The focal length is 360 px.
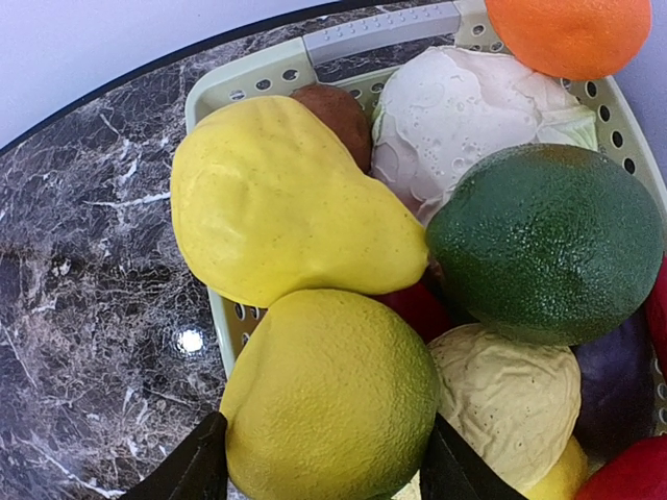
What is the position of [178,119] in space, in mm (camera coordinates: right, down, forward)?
(-117, -106, 259)

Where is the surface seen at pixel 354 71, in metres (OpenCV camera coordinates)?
(0.017, -0.096, 0.174)

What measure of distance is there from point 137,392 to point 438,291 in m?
0.225

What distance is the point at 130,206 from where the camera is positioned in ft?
0.832

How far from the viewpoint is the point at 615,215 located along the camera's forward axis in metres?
0.073

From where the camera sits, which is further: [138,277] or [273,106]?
[138,277]

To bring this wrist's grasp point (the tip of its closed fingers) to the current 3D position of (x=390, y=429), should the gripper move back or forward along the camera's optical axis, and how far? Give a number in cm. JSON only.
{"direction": "back", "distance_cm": 1.9}

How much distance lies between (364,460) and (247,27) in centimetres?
33.3

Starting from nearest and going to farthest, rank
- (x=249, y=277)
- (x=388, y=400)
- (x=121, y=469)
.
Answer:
1. (x=388, y=400)
2. (x=249, y=277)
3. (x=121, y=469)

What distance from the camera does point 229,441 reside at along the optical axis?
8.0 centimetres

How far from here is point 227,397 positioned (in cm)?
9.6

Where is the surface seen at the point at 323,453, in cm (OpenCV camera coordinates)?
(0.0, 4.5, 7.1)

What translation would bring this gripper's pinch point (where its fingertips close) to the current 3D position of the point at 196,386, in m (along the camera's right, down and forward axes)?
(-0.087, 0.041, 0.127)

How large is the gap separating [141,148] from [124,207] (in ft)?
0.169

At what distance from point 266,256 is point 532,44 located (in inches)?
5.07

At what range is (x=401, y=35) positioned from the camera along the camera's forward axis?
0.153 metres

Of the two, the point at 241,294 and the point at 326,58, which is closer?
the point at 241,294

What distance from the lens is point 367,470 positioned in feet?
0.235

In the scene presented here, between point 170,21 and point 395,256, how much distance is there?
308mm

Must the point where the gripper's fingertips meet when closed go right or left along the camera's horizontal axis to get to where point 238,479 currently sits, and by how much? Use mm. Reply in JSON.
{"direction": "left", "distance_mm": 22}

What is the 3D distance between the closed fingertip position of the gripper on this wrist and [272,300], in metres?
0.043

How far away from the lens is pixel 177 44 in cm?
28.9

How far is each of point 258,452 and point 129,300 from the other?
0.213 metres

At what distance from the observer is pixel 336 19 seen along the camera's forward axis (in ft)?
0.822

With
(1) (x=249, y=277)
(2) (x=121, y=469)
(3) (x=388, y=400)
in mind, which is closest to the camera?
(3) (x=388, y=400)

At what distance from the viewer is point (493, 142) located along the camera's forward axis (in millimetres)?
133

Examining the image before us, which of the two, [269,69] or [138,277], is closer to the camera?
[269,69]
